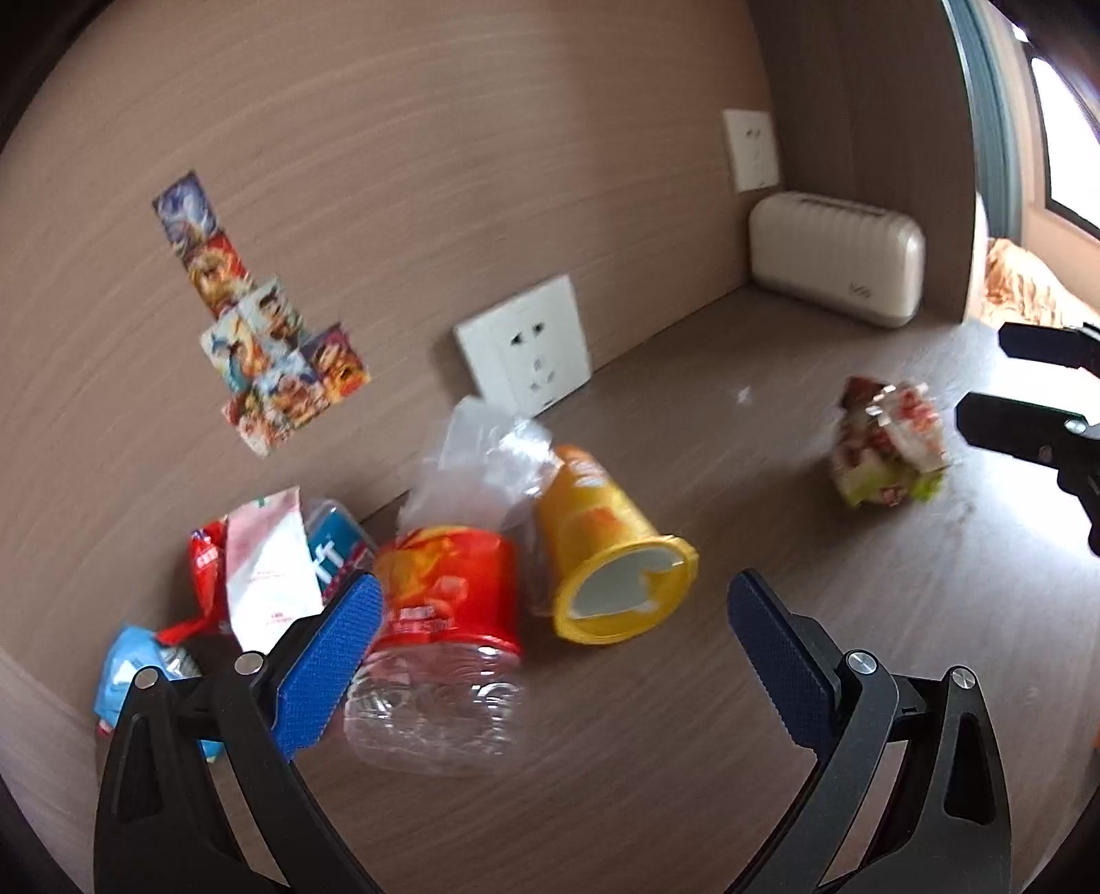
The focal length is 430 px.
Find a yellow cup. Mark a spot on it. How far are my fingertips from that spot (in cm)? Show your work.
Where the fingertips would meet: at (548, 573), depth ≈ 13.1 cm
Yellow cup: at (620, 575), depth ≈ 15.3 cm
Forward = object depth − fingertip depth = 15.3 − 13.1 = 2.2 cm
Right of the fingertips ≈ 2.7 cm
Down from the fingertips ≈ 0.7 cm
Distance = √(forward² + right² + down²) = √(2.2² + 2.7² + 0.7²) = 3.6 cm
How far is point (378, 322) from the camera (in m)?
0.216
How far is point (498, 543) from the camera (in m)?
0.181
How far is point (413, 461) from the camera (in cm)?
27.2
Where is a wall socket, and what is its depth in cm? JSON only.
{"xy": [524, 349], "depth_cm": 26.9}
